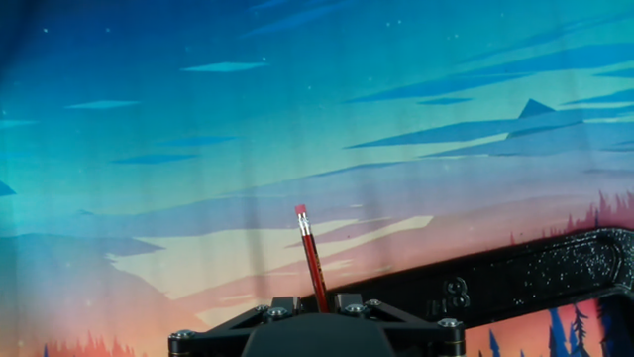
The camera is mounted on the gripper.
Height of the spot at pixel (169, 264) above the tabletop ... 0cm
